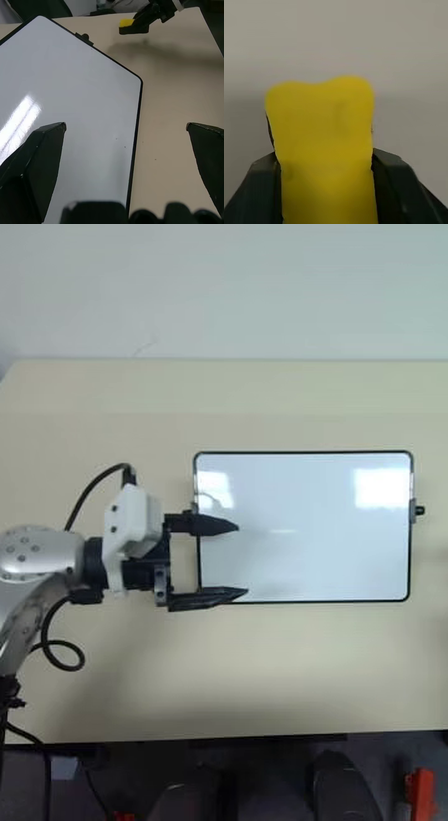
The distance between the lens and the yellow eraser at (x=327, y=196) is 81 mm.
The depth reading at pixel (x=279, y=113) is 92 mm.
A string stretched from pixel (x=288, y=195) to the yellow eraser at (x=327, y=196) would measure 11 mm.
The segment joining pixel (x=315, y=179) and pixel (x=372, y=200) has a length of 16 mm.
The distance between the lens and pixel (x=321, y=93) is 95 mm.
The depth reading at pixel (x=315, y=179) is 83 mm.
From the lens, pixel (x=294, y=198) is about 80 mm away.
